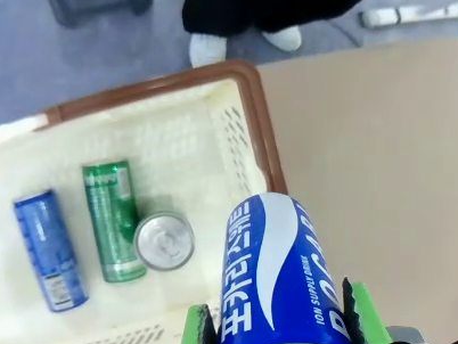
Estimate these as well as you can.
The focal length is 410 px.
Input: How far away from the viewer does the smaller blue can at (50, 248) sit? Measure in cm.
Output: About 39.5 centimetres.
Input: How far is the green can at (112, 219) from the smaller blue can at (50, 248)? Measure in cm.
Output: Around 7.6 centimetres.
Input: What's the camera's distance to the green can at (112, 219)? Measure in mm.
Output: I'd say 409 millimetres.
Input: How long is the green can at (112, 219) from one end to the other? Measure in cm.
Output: It's about 12.6 centimetres long.
